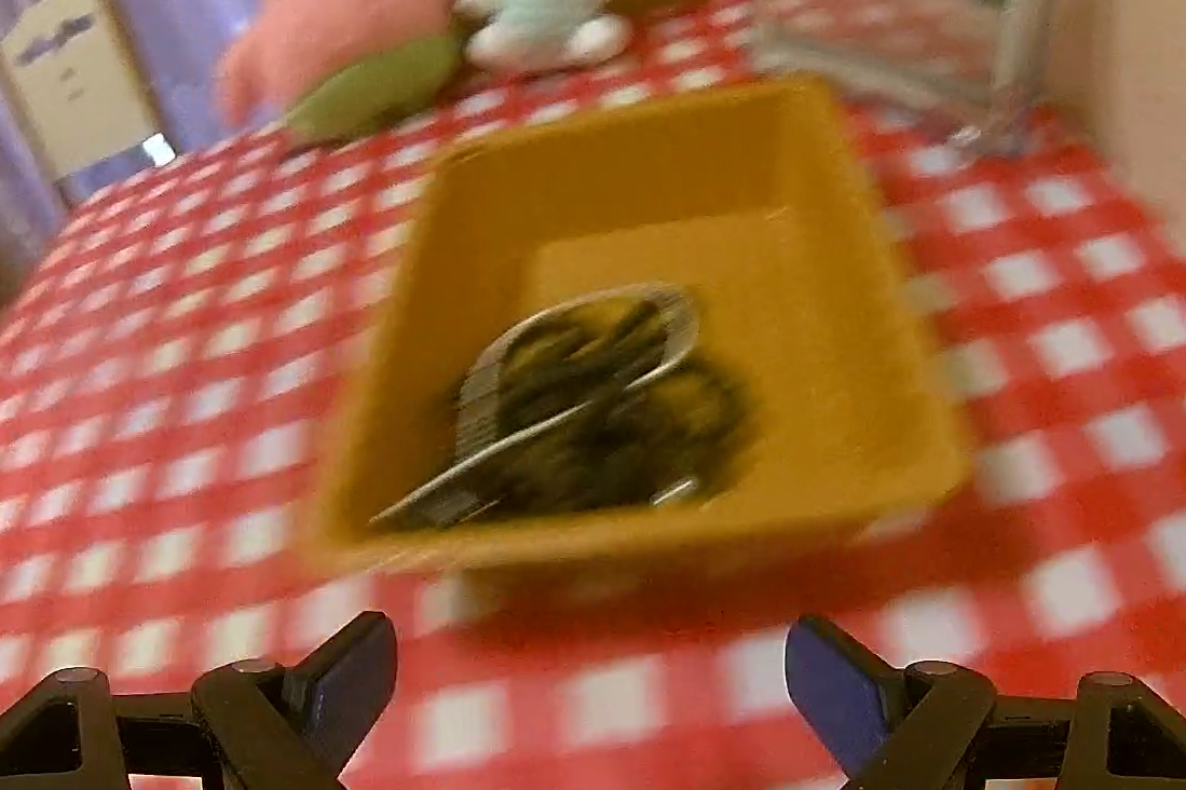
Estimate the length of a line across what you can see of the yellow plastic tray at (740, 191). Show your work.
True span ≈ 20.6 cm
Opposite edges: (344, 404), (900, 290)
Apparent span = sqrt((900 - 344)^2 + (404 - 290)^2) = 568 px
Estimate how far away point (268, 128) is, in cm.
68.9
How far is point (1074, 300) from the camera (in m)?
0.324
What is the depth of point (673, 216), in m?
0.420
